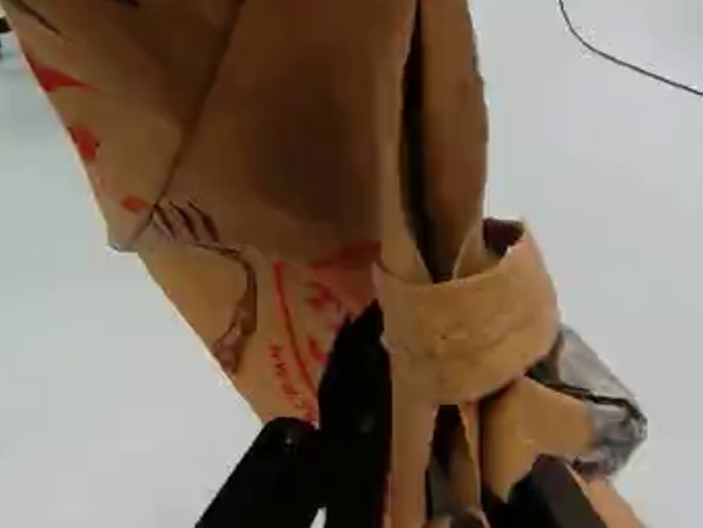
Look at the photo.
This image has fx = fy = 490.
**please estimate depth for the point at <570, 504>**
Approx. 10.8 centimetres

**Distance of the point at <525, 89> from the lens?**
Approx. 163.1 centimetres

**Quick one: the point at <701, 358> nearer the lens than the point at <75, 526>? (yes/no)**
No

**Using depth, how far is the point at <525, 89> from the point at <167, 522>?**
Approx. 156.7 centimetres

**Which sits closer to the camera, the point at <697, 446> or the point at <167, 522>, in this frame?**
The point at <167, 522>

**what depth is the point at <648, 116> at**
Approx. 167.6 centimetres

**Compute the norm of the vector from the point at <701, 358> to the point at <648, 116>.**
Approx. 95.6 centimetres

